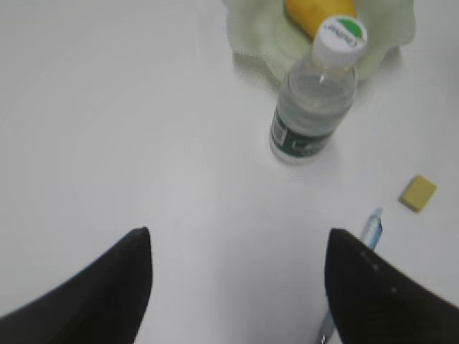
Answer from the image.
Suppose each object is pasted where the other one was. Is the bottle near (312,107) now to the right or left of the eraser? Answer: right
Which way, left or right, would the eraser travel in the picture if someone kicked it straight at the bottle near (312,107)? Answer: left
